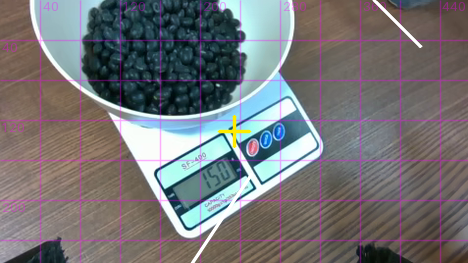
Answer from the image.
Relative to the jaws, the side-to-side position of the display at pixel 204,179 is 1.3cm to the left.
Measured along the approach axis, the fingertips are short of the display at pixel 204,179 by 15.3cm.
